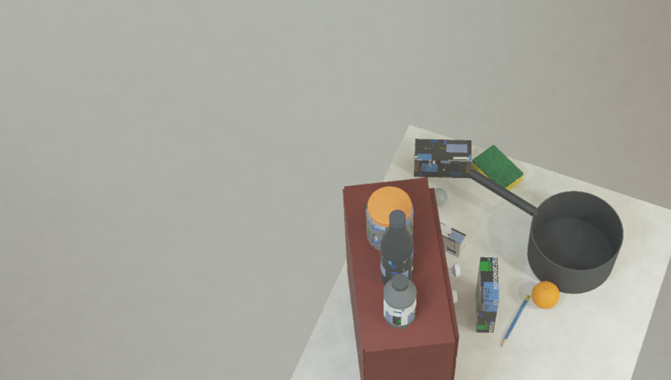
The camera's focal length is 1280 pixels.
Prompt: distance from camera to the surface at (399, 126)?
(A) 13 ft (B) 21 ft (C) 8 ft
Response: (A)

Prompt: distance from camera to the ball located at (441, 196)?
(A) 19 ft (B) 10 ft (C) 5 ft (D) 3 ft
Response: (B)

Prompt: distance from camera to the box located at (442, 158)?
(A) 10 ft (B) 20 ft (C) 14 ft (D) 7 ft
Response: (A)

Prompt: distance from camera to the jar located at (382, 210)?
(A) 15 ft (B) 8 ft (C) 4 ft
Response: (B)

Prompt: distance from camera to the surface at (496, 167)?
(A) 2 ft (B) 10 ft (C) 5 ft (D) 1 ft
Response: (B)

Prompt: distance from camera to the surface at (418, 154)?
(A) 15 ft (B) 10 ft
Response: (B)

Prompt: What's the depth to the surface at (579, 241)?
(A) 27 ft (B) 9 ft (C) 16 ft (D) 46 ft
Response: (B)

